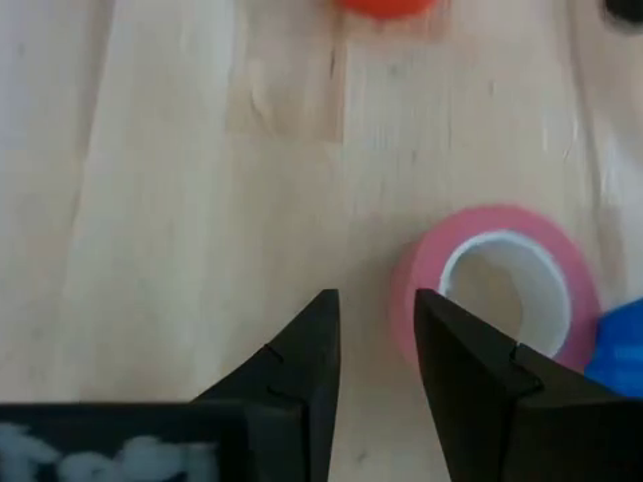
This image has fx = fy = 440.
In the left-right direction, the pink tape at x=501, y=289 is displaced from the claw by 44mm right.
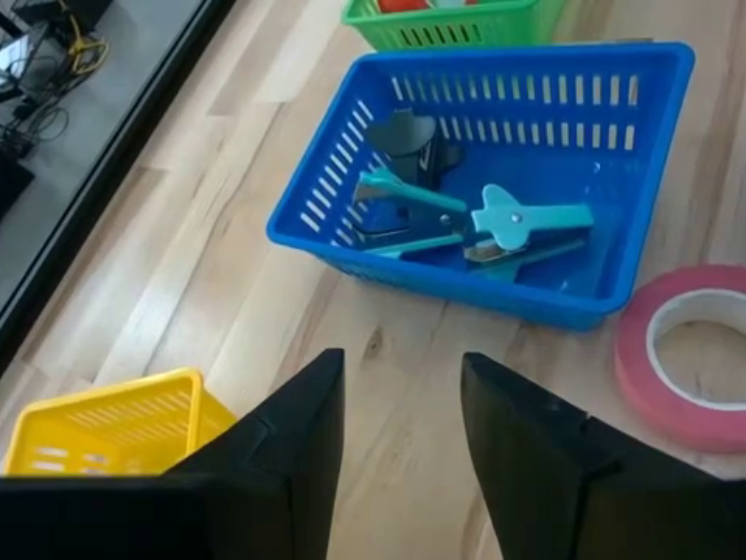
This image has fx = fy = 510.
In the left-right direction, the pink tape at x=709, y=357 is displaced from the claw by 124mm right.
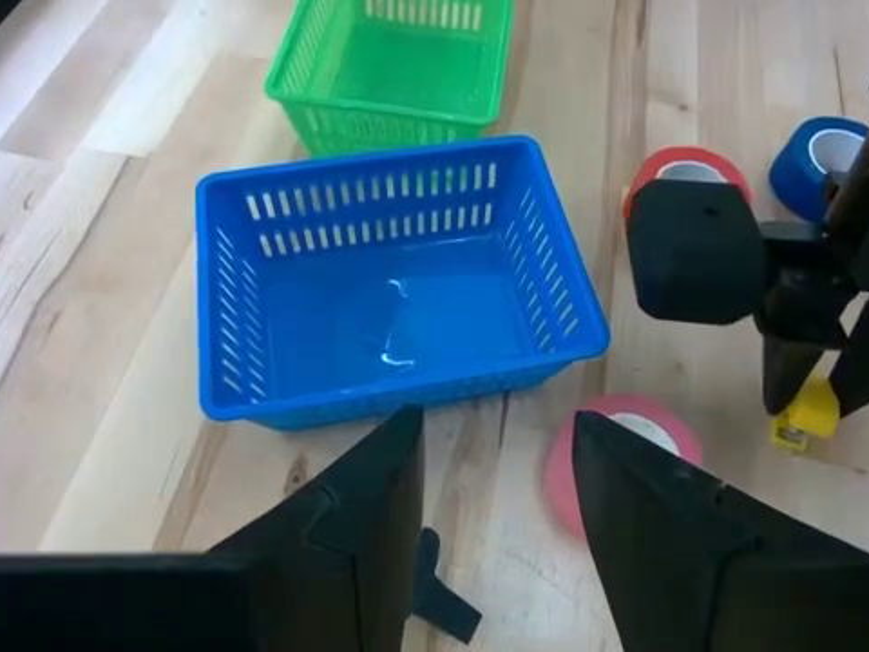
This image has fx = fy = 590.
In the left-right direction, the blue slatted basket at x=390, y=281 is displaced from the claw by 40mm left.
